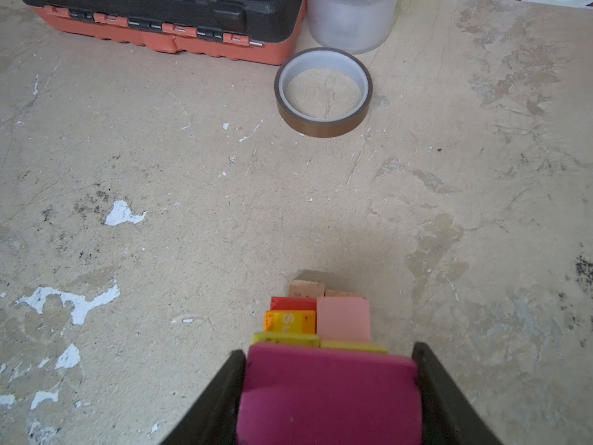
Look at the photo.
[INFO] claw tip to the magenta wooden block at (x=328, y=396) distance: 0.6 inches
